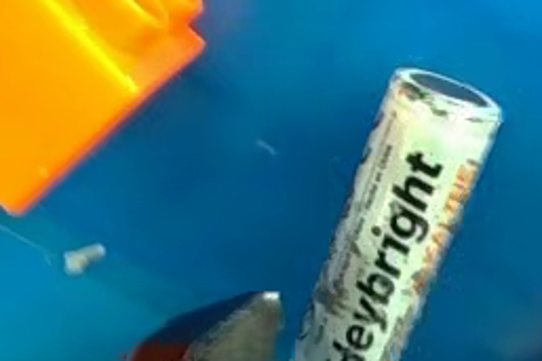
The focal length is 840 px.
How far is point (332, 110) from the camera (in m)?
0.112
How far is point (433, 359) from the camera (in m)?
0.127
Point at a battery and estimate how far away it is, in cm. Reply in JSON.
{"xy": [435, 125], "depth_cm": 9.6}
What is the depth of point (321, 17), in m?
0.106
